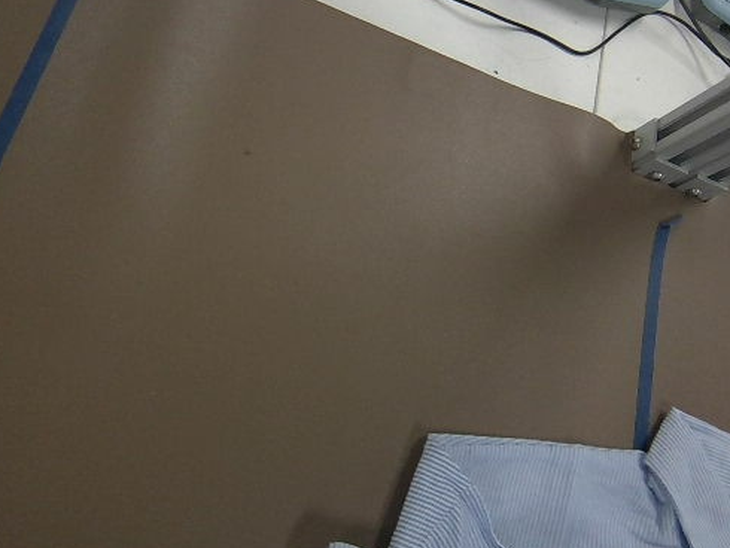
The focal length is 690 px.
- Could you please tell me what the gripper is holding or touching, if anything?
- Nothing that can be seen
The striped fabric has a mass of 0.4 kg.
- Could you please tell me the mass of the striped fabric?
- 0.4 kg
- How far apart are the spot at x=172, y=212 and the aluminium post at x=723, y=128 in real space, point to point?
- 32.0 centimetres
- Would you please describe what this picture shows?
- A brown surface marked with strips of blue tape, with a blue-and-white striped cloth at the bottom and a metal frame piece, a black cable and a white tiled area toward the upper right.
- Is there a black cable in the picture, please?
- Yes, there is
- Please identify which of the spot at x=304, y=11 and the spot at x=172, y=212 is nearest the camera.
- The spot at x=172, y=212
